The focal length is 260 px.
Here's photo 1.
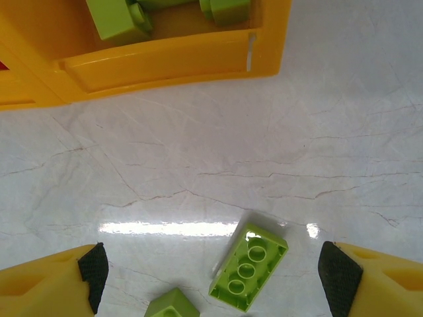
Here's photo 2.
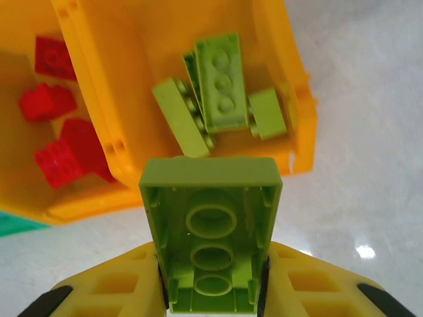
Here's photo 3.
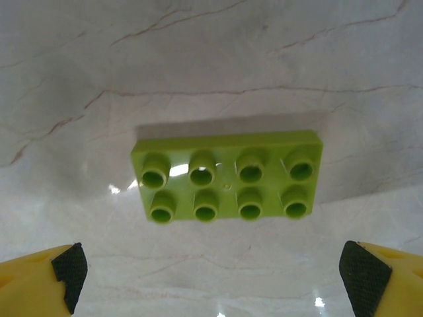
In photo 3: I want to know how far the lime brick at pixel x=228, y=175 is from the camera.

0.090 m

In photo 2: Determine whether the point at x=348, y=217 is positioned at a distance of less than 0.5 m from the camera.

Yes

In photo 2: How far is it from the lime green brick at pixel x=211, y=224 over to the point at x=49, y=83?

0.255 m

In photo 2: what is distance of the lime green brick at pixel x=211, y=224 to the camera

0.074 m

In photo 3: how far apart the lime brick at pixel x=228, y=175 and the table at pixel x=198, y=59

0.039 m

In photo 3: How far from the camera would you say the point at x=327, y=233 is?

0.117 m

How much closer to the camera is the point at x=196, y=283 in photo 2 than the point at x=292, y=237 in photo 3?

0.031 m

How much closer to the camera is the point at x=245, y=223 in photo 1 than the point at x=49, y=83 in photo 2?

0.063 m

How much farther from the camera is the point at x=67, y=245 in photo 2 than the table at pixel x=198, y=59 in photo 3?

0.216 m

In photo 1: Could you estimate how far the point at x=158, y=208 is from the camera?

0.195 m

